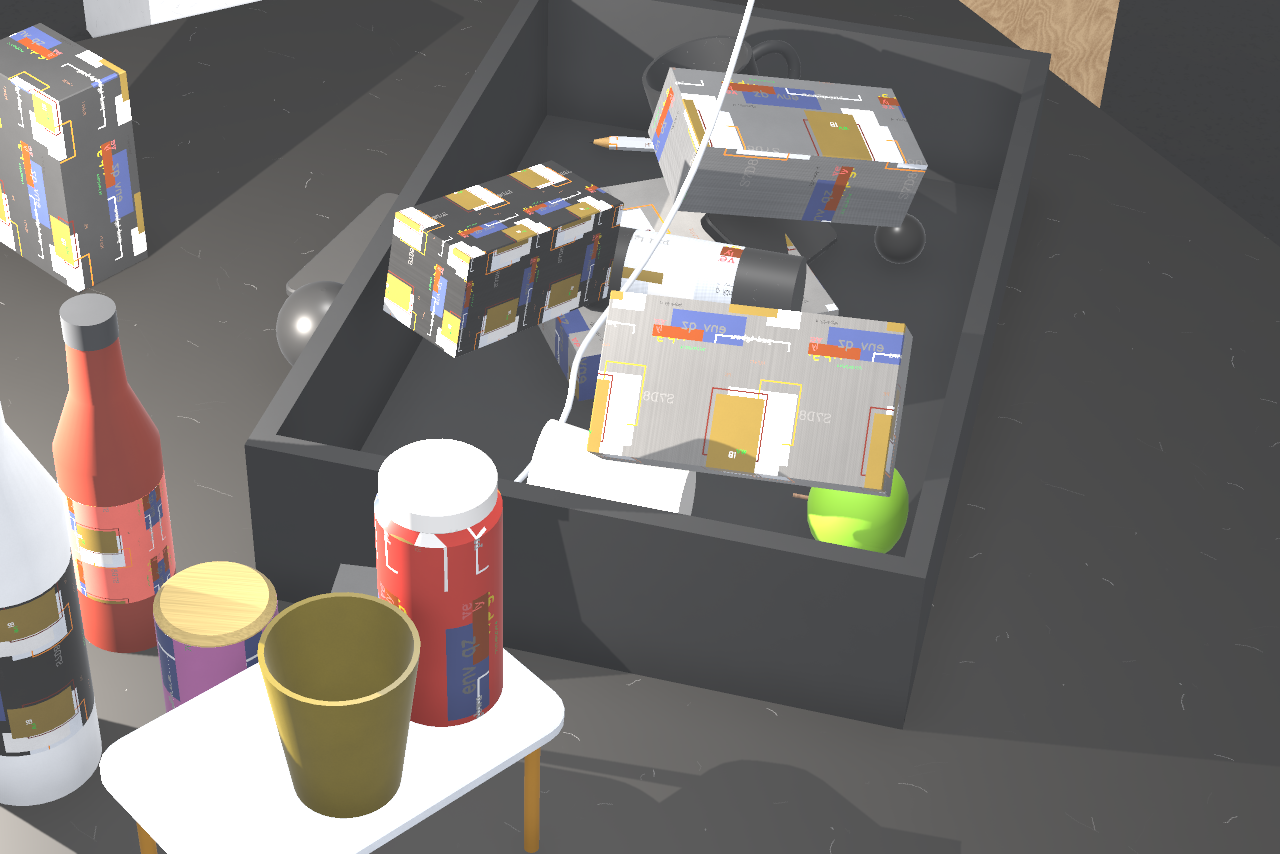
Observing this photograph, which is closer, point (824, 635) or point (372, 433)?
point (824, 635)

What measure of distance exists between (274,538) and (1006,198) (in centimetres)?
55.1

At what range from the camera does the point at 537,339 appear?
164.4cm

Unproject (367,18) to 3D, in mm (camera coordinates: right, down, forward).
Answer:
(-232, -347, 1993)

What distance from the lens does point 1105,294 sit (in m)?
1.716

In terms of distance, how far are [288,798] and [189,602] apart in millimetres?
138

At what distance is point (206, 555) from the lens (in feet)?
4.801

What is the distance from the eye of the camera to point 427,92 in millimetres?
1903

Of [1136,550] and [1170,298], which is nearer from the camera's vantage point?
[1136,550]

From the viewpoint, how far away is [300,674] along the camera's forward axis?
1170mm

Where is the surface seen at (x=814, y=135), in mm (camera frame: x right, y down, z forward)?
(121, -203, 1631)

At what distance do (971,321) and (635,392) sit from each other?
23.5 centimetres

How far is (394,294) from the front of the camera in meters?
1.480

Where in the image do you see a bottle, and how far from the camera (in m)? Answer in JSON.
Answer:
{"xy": [110, 484], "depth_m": 1.313}

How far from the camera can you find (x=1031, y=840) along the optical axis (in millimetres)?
1306

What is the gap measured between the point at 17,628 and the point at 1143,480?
29.14 inches

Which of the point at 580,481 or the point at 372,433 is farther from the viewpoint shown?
the point at 372,433

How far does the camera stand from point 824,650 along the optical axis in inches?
52.95
